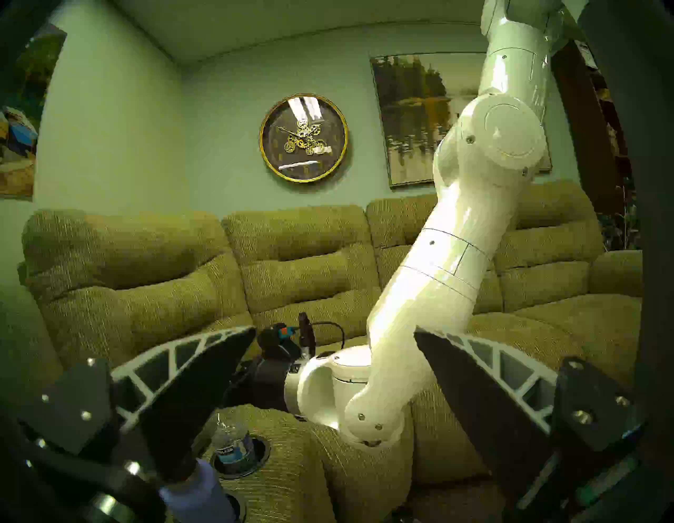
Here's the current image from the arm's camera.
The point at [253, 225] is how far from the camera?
1.142 m.
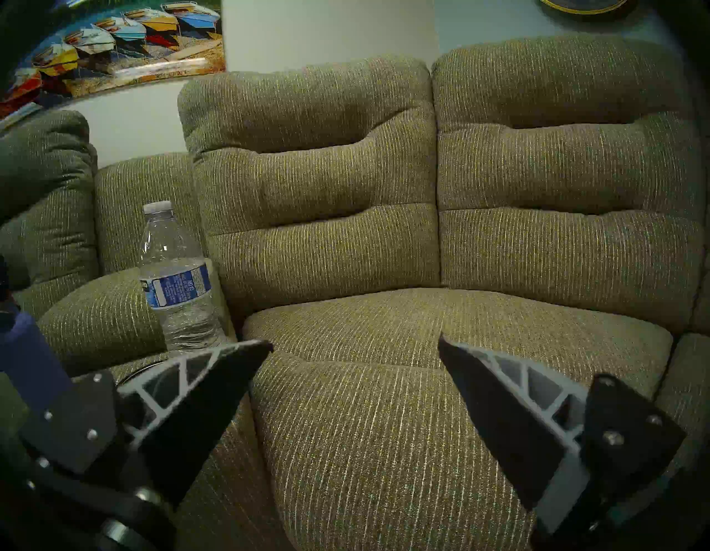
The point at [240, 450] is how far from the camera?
0.243 m.
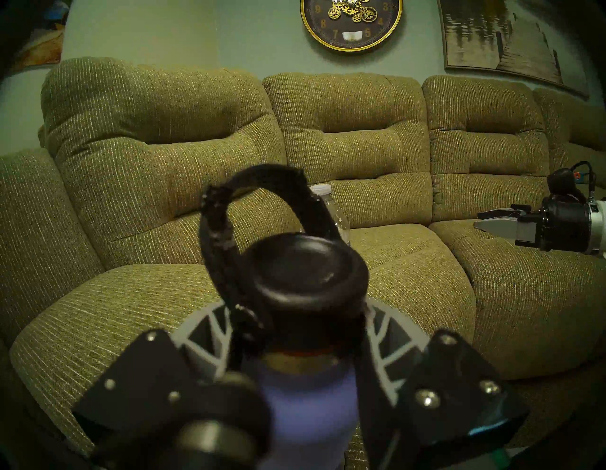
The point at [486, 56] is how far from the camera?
1.028 m.
